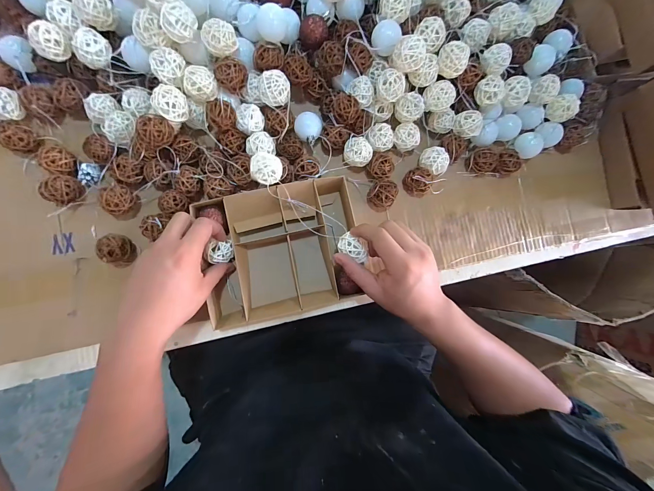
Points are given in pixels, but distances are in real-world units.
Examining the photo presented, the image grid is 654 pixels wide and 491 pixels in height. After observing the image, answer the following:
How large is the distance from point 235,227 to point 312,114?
0.613ft

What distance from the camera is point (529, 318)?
135.2cm

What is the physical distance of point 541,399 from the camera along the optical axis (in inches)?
13.50

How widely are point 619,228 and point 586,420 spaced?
1.088 feet

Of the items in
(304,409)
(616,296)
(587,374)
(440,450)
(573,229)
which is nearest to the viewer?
(440,450)

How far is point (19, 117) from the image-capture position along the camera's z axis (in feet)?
1.182

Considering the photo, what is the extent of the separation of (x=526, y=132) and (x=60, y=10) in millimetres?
645

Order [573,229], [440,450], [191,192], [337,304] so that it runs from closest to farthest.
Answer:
[440,450]
[191,192]
[337,304]
[573,229]

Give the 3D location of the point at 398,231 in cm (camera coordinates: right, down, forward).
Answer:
(8.1, -1.6, 31.8)

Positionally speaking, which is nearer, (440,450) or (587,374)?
(440,450)

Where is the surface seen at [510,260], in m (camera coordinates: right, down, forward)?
(0.295, 0.025, 0.453)

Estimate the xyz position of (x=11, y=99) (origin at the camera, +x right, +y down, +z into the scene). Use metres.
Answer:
(-0.394, -0.182, 0.352)

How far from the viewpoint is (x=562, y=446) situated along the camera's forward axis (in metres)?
0.278

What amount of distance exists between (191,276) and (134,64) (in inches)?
11.18

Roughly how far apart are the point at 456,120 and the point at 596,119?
24.7 cm

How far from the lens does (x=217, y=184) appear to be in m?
0.370

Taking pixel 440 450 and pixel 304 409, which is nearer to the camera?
pixel 440 450

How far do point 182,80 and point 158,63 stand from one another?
2.9 centimetres

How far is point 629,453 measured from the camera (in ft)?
1.181

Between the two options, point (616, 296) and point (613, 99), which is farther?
point (616, 296)

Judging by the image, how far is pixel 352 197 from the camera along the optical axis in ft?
1.400

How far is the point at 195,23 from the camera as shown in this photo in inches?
12.89

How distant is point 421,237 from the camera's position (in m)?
0.433
